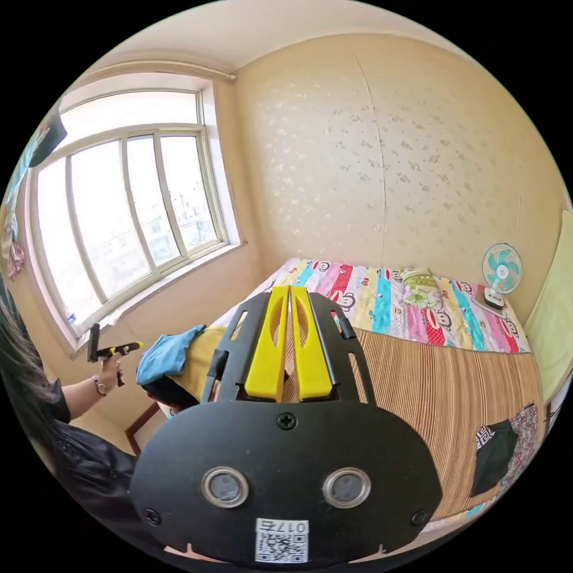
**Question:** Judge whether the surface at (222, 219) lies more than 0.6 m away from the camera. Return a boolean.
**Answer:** true

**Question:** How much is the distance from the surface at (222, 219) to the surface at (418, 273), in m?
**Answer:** roughly 1.89 m

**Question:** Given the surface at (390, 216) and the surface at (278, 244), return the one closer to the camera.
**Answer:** the surface at (390, 216)

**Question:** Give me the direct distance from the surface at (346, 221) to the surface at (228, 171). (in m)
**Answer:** roughly 1.23 m

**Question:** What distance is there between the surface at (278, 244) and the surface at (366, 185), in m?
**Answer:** roughly 1.04 m

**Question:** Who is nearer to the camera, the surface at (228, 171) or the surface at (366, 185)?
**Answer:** the surface at (366, 185)

